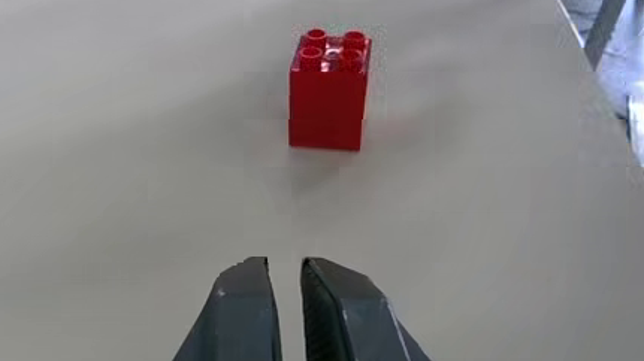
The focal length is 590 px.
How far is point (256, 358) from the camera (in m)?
0.07
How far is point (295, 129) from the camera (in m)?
0.26
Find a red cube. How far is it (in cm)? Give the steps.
Location: (329, 88)
Endpoints: (322, 148), (332, 35)
Size in the image = sqrt((332 - 322)^2 + (148 - 35)^2) = 113 px
Real size ≈ 5.0 cm
Depth = focal length * real size / size in the image = 590 * 5.0 / 113 = 26.1 cm
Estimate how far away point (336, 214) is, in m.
0.24
